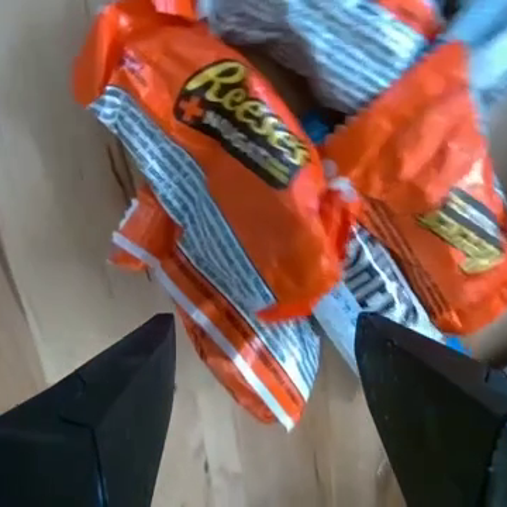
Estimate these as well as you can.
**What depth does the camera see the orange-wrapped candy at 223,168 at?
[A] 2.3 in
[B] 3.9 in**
B

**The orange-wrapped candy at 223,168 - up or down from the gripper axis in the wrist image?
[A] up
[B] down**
A

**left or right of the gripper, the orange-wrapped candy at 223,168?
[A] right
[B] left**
B

